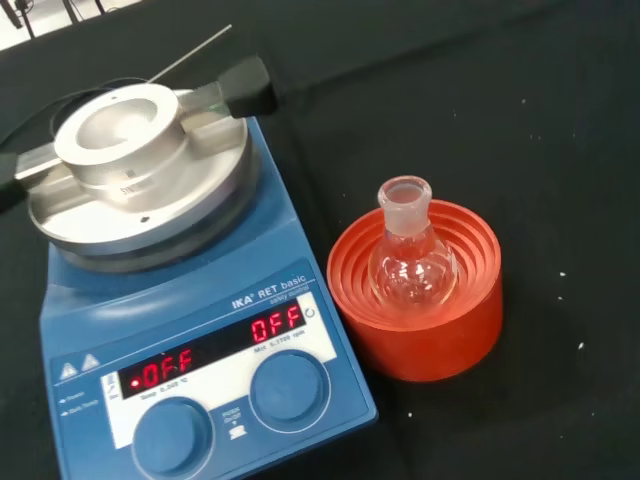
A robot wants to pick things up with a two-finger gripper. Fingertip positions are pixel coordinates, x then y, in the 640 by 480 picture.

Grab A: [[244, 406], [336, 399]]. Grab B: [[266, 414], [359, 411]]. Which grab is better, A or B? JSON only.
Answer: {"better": "A", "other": "finger_hits_object"}

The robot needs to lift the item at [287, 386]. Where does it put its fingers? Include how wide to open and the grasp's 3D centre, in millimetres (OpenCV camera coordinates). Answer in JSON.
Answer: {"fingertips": [[247, 426], [332, 355]], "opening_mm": 54, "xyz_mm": [-16, 74, 303]}

